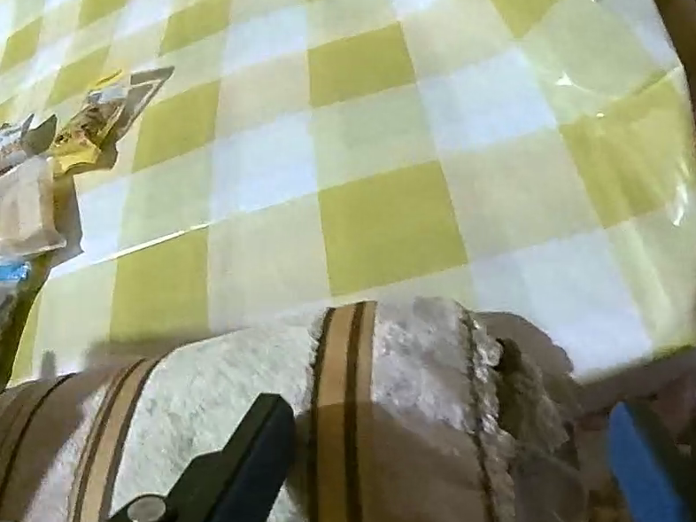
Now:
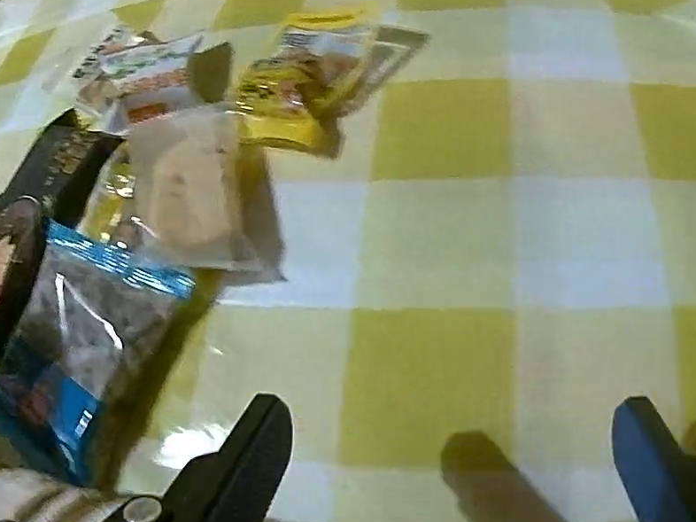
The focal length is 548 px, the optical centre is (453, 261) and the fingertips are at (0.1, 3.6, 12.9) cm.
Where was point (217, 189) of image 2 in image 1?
[36, 203]
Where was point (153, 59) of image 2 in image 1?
[1, 137]
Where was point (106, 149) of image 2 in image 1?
out of view
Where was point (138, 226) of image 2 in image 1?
out of view
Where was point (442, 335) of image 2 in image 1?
[166, 253]
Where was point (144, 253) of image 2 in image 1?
out of view
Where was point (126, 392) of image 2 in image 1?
out of view
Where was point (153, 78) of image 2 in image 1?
[1, 149]
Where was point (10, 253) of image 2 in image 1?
out of view
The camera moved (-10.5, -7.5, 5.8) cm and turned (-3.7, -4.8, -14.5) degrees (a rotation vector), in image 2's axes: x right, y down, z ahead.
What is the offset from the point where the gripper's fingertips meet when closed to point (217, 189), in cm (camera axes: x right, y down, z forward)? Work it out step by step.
Match in image 1: (36, 203)
Lens distortion: too large to triangulate
Depth ≈ 19.3 cm
Right of the camera ≈ -9.0 cm
Down from the camera ≈ -2.8 cm
From the fingertips = (right, down, depth) − fingertips = (-9.0, -2.8, 19.3) − (0.1, 3.6, 12.9) = (-9.1, -6.4, 6.4) cm
Between the fingers? no
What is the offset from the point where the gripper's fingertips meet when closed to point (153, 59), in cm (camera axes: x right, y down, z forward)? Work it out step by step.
Match in image 1: (1, 137)
Lens distortion: too large to triangulate
Depth ≈ 22.8 cm
Right of the camera ≈ -14.9 cm
Down from the camera ≈ -10.0 cm
From the fingertips = (right, down, depth) − fingertips = (-14.9, -10.0, 22.8) − (0.1, 3.6, 12.9) = (-15.0, -13.6, 9.9) cm
Between the fingers? no
